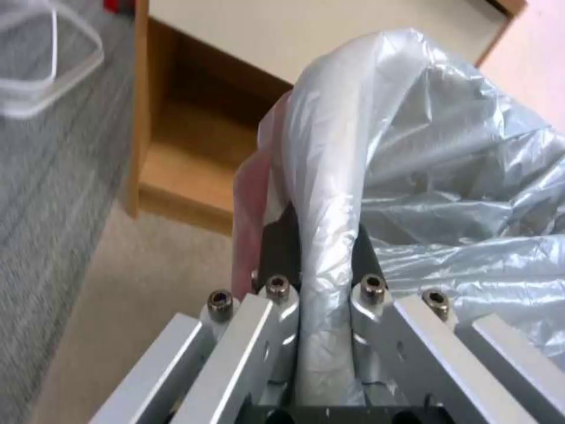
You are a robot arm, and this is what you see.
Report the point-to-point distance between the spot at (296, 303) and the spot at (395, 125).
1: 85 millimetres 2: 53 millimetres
1

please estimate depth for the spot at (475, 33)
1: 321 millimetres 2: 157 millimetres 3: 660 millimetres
1

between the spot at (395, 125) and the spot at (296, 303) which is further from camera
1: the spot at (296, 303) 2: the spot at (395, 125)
2

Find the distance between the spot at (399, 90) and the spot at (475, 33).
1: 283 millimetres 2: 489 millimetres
1

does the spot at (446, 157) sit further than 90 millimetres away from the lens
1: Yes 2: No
1

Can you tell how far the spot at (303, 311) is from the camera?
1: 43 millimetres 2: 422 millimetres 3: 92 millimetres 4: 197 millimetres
3

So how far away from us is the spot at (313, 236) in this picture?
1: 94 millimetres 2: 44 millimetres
1

